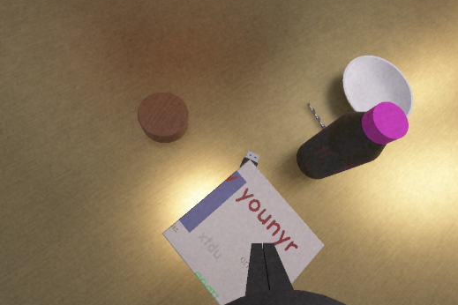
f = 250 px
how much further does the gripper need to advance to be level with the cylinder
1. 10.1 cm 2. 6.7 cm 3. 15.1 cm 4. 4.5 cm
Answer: 1. 10.1 cm
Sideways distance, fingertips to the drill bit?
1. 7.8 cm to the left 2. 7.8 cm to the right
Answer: 2. 7.8 cm to the right
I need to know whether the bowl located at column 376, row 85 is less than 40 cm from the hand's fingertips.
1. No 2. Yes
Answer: 2. Yes
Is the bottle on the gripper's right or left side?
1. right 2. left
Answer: 1. right
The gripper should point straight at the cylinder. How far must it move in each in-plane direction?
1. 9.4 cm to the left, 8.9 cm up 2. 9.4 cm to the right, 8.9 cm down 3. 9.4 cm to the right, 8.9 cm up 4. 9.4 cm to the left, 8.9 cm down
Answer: 1. 9.4 cm to the left, 8.9 cm up
